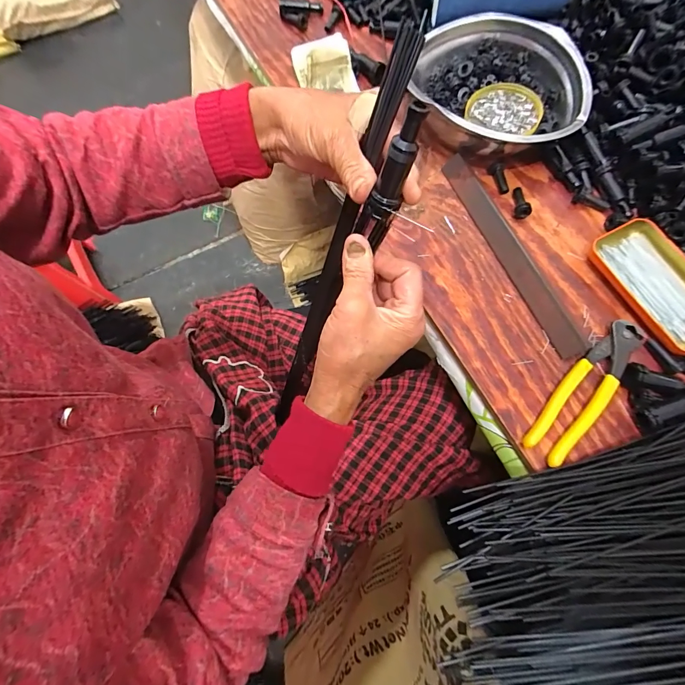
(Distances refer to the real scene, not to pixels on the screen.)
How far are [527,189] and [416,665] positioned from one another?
71.9cm

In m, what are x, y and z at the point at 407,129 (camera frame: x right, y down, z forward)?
(0.038, -0.125, 0.215)

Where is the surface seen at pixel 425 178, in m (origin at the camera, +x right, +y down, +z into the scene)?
(0.103, -0.202, 0.452)

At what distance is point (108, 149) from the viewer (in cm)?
29.8

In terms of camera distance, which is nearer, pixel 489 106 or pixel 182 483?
pixel 182 483

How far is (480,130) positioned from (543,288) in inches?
7.22

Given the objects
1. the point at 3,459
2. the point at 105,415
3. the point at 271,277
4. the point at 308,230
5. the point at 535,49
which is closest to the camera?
the point at 3,459

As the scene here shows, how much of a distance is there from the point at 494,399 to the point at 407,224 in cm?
22.0

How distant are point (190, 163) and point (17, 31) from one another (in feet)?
8.237

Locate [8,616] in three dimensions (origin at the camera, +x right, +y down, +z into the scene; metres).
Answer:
(-0.123, 0.101, 0.135)

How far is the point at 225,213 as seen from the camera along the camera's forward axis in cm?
140.4

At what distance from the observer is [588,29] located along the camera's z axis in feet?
1.503

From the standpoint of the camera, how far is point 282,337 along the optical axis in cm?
55.7

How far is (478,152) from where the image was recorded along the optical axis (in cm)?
44.5

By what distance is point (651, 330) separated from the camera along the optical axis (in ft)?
1.212

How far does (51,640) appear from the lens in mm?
142

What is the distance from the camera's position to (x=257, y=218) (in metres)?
1.163

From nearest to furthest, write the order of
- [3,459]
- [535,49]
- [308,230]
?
[3,459] < [535,49] < [308,230]

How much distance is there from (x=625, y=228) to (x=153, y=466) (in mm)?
517

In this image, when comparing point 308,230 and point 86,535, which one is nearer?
point 86,535

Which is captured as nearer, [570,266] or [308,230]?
[570,266]

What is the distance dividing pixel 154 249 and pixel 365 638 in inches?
54.51

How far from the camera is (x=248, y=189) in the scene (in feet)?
3.523
